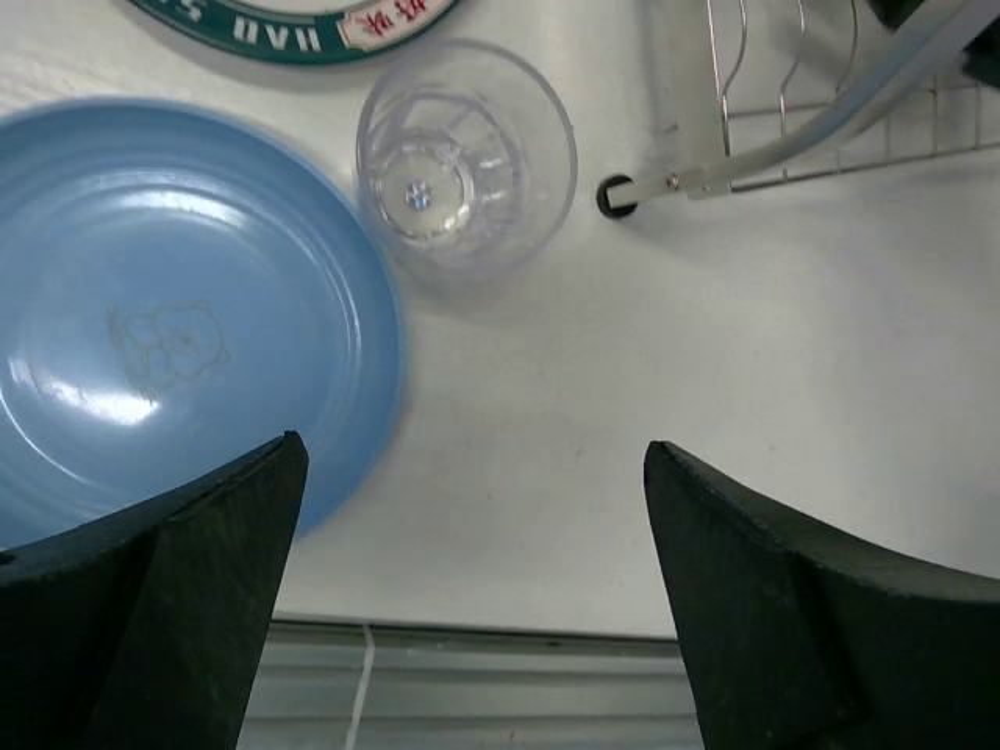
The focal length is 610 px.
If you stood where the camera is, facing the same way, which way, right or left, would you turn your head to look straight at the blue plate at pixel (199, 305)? Left.
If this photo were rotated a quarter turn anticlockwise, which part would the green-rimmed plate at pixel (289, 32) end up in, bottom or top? Bottom.
